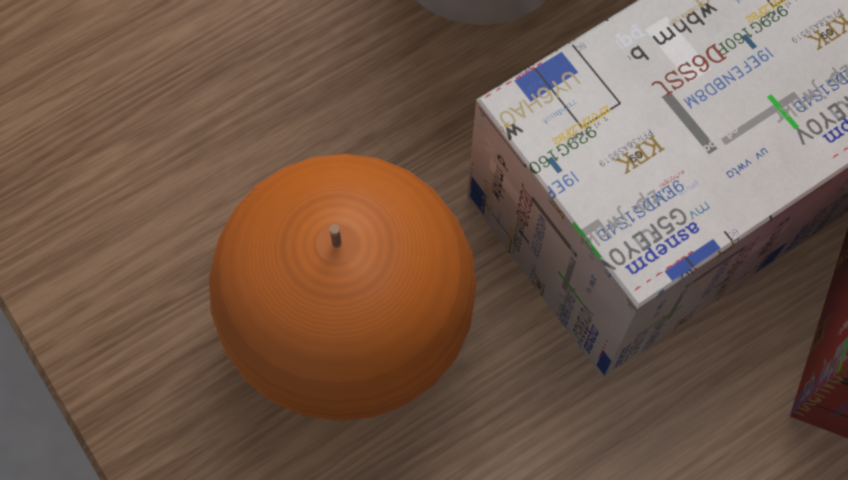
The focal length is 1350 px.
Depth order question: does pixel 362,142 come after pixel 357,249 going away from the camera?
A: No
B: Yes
B

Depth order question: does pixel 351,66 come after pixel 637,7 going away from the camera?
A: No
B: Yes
B

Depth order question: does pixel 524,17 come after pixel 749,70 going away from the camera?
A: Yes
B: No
A

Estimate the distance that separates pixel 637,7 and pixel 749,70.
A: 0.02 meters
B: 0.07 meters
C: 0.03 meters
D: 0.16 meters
C

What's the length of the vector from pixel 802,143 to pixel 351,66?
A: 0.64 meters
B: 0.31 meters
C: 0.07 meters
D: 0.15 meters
D

